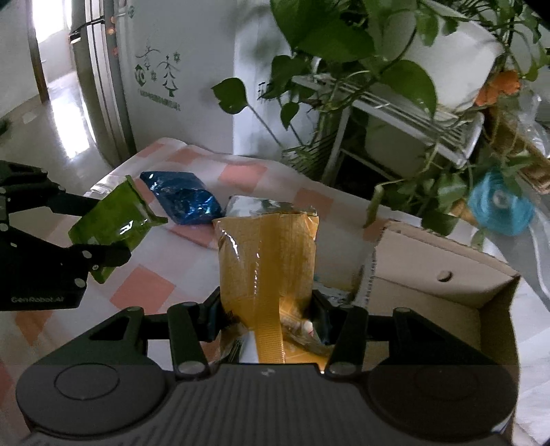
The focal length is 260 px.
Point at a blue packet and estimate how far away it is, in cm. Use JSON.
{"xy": [180, 192], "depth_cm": 26.0}
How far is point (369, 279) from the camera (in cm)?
20.2
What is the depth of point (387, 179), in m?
0.524
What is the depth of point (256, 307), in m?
0.105
